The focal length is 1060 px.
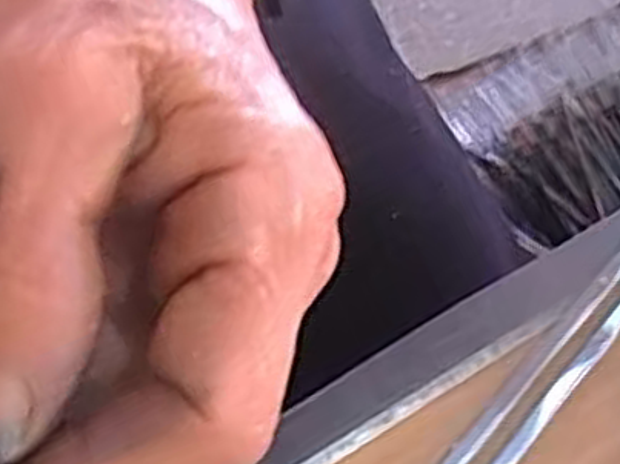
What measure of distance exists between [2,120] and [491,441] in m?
0.133

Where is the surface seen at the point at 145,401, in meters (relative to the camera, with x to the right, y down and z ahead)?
(-0.025, 0.026, 0.167)

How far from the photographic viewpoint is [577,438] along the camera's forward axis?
0.251m

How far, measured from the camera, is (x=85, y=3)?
0.590 feet

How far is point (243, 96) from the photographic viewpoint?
178 millimetres

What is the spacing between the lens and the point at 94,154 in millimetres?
172

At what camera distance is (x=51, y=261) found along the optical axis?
0.169 m

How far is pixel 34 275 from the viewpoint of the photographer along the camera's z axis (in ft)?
0.550

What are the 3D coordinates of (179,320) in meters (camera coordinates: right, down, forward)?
(-0.021, 0.014, 0.170)

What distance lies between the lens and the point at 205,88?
0.177 metres

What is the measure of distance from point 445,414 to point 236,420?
0.098m

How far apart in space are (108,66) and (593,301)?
0.144 meters

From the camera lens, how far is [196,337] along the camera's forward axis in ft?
0.549

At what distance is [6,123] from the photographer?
17.1 centimetres

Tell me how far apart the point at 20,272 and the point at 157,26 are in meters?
0.047

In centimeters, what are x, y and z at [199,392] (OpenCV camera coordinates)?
(-1.7, 2.5, 16.4)

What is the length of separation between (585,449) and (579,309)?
0.035 m
